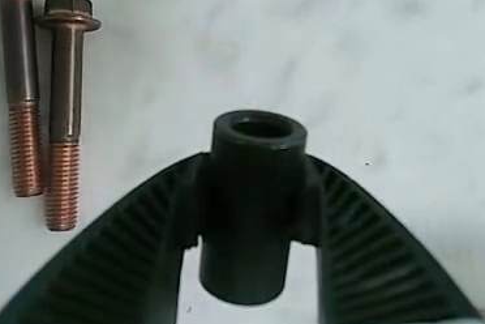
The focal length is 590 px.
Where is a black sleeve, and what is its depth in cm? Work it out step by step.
Pixel: (256, 148)
Edges: (260, 111), (260, 305)
Size in the image = 305 - 111 = 194 px
True size ≈ 4.2 cm
Depth = focal length × true size / size in the image = 590 × 4.2 / 194 = 12.8 cm
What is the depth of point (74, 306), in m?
0.086
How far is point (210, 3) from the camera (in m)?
0.225
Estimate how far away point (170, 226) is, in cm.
10.7
